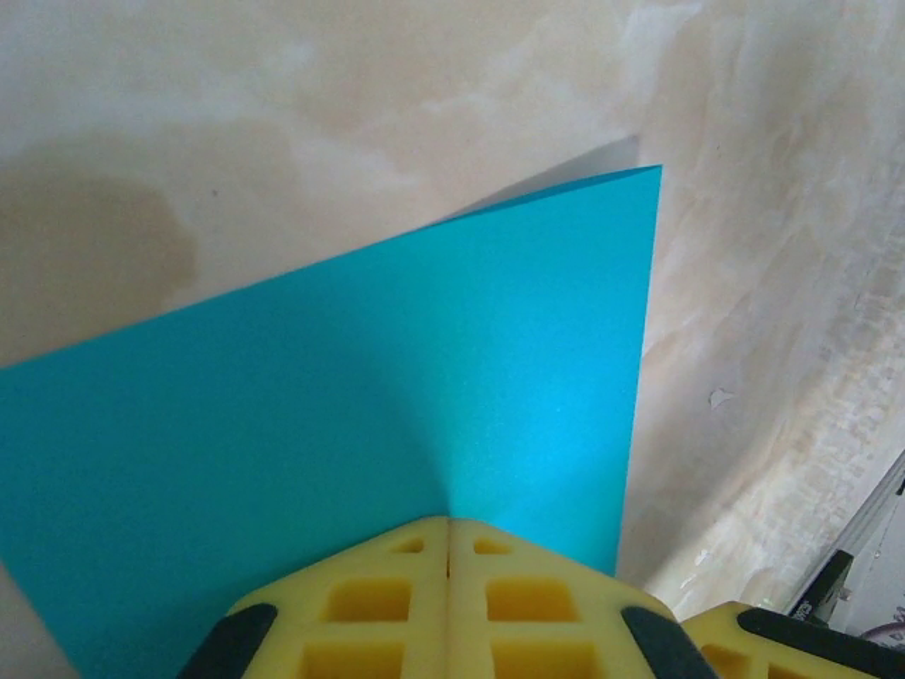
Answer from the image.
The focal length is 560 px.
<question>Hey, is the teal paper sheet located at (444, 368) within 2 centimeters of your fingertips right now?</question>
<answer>no</answer>
